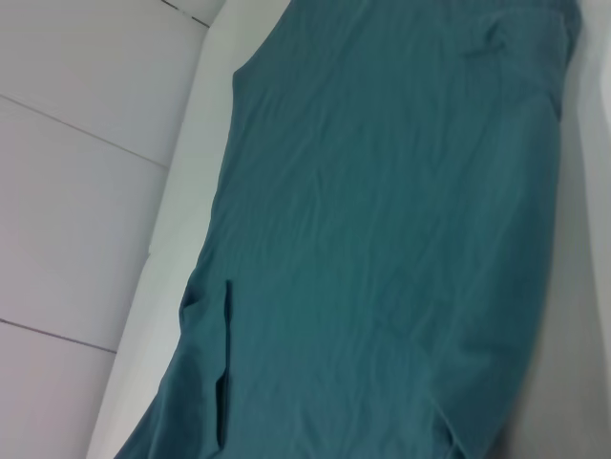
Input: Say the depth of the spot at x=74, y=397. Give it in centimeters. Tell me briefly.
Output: The scene depth at the spot at x=74, y=397 is 96.8 centimetres.
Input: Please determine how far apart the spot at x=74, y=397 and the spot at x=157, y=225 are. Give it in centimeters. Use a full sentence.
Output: The distance from the spot at x=74, y=397 to the spot at x=157, y=225 is 32.5 centimetres.
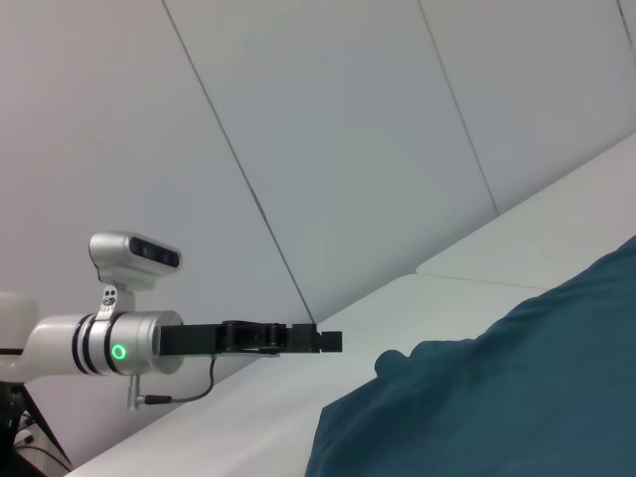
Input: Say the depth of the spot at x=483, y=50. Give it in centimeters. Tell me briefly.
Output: The scene depth at the spot at x=483, y=50 is 103.9 centimetres.
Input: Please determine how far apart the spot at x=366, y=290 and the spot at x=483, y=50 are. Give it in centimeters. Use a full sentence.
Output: The distance from the spot at x=366, y=290 to the spot at x=483, y=50 is 45.9 centimetres.
